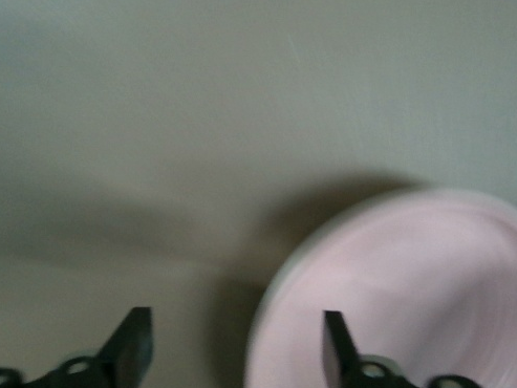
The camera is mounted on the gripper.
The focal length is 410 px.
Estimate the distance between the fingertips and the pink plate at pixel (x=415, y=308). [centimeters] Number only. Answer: 12.4
